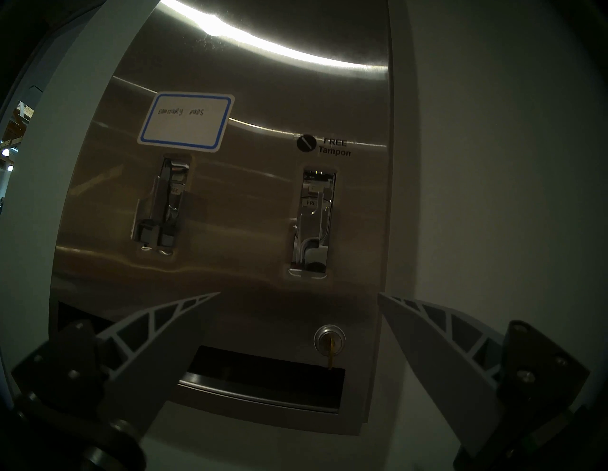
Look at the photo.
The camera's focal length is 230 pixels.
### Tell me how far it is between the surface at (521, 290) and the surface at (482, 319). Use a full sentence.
The actual distance between the surface at (521, 290) and the surface at (482, 319) is close to 0.063 m.

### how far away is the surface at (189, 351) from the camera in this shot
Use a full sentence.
The surface at (189, 351) sits 0.085 m from the camera.

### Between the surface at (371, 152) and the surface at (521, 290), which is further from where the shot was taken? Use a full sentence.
Between the surface at (521, 290) and the surface at (371, 152), the object deeper in the scene is the surface at (521, 290).

